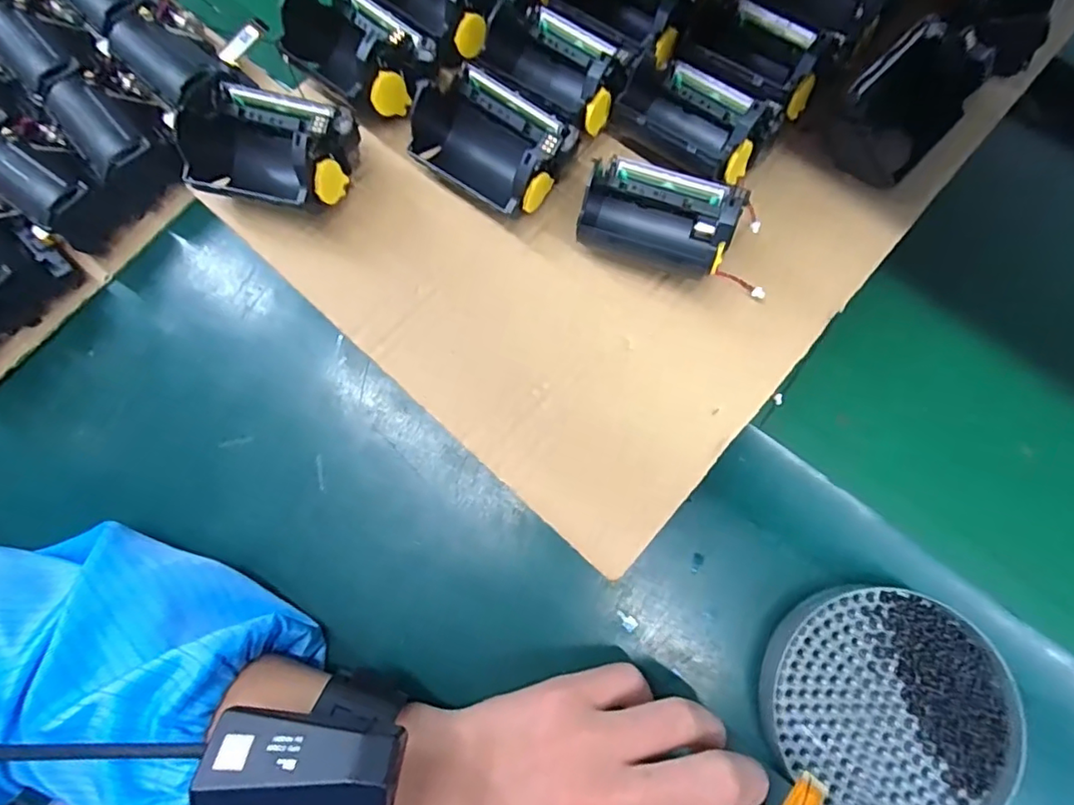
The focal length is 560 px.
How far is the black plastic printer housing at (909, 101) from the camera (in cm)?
28.6
